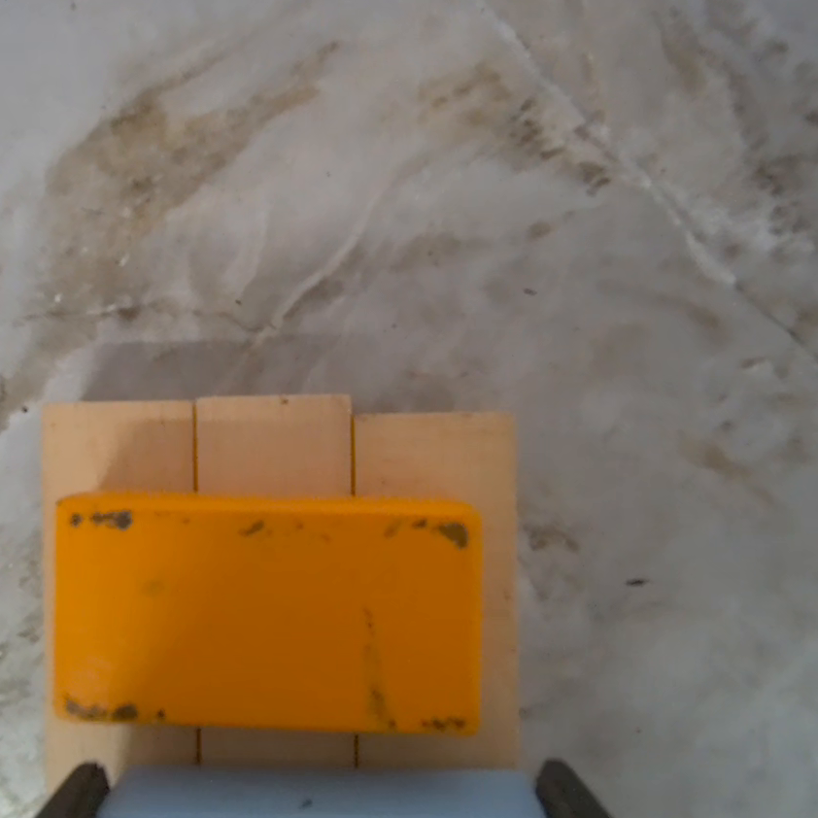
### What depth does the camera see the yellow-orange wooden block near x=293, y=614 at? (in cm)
roughly 8.7 cm

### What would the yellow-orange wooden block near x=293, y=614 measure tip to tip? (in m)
roughly 0.057 m

